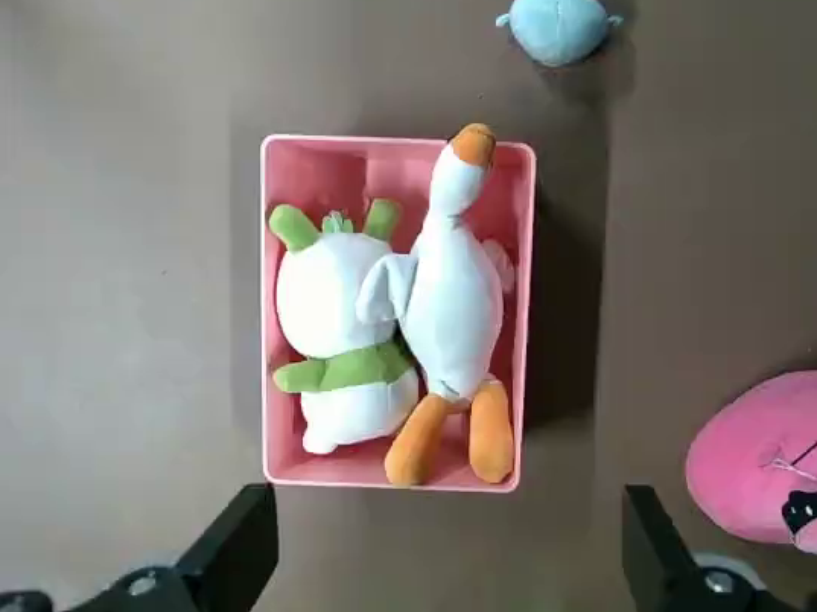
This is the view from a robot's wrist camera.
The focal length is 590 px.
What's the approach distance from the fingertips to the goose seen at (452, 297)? 381mm
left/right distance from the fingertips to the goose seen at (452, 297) left 23mm
